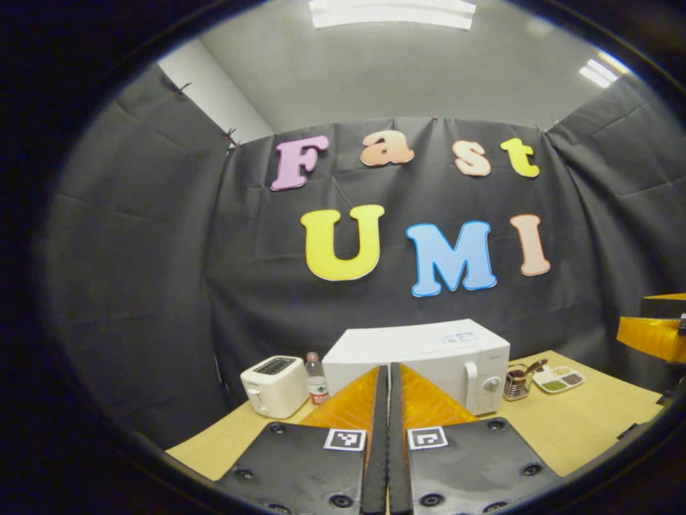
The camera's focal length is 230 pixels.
Which is nearer to the camera, would you say: the spot at 496,257 or the metal utensil holder at 517,387?
The metal utensil holder at 517,387.
Find the depth of the spice dish at 557,379. Measure in inches.
15.3 inches.
I'd like the distance from the camera to the white microwave at 428,342. Measure in inches.
20.1 inches.
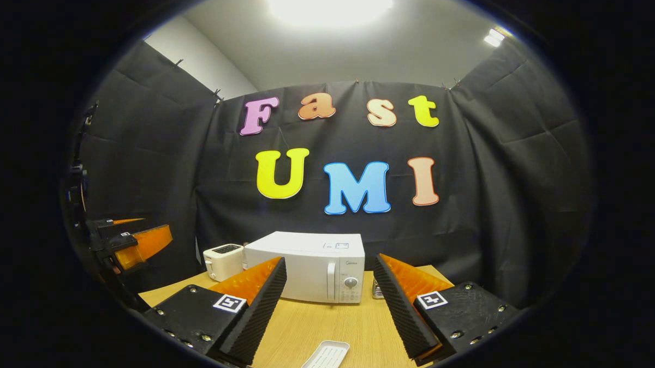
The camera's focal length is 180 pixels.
Which is nearer to the camera, would you say: the spot at 285,98 or the white toaster at 222,260?
The white toaster at 222,260.
Find the depth of the spot at 255,158. Measure in inches.
38.9 inches.
I'd like the distance from the camera to the spot at 225,170. Measure in inches.
39.1 inches.
